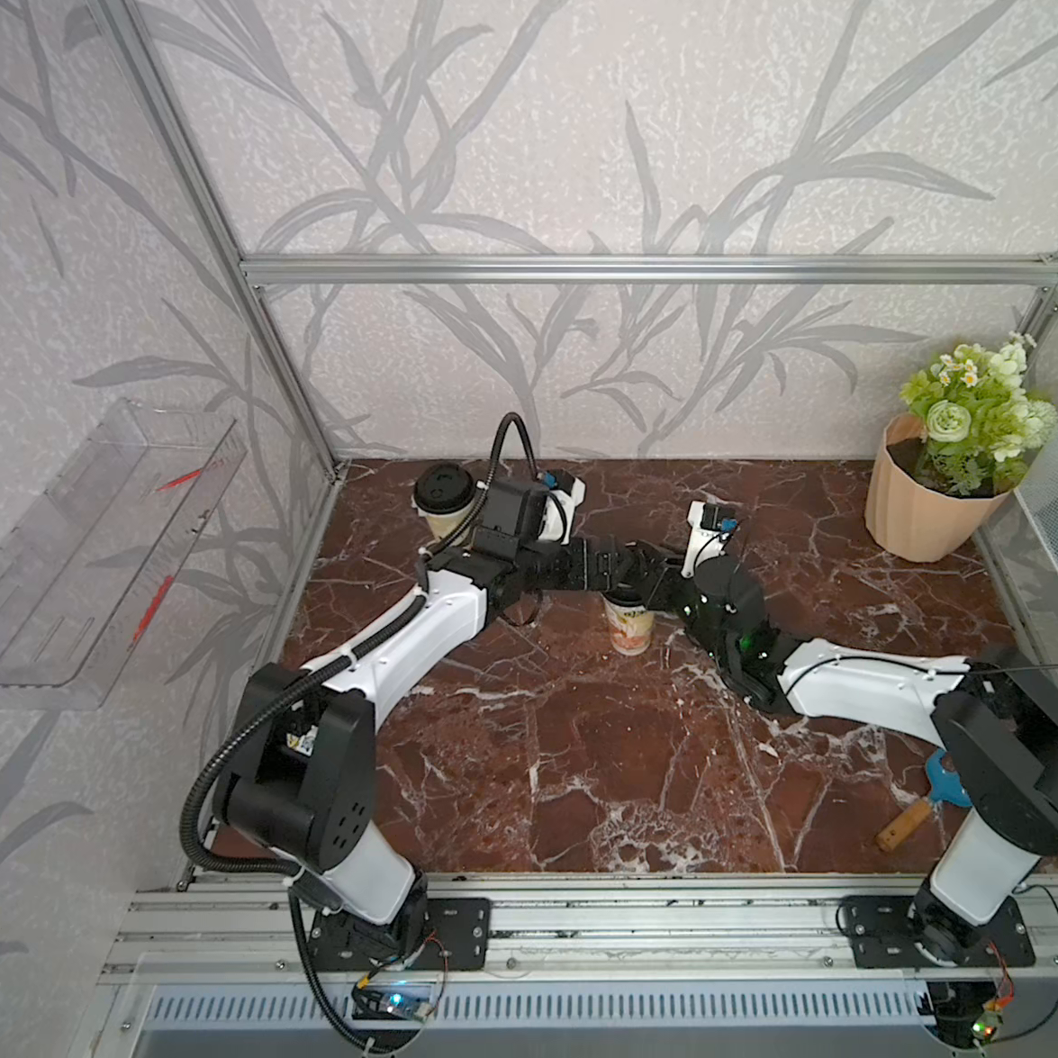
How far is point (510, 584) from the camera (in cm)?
66.5
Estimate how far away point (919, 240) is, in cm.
95.4
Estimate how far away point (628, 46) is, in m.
0.773
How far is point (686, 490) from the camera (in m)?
1.188
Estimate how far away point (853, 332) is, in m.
1.066
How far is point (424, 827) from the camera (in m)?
0.833
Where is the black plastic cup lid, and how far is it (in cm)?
(438, 488), 94.0 cm
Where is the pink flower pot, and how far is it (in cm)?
(918, 519), 99.4 cm
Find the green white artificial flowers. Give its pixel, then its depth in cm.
(977, 411), 88.6 cm
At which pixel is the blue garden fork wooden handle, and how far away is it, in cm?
(900, 827), 81.5 cm
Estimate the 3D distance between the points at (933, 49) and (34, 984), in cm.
138.6
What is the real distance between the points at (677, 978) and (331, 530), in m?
0.846
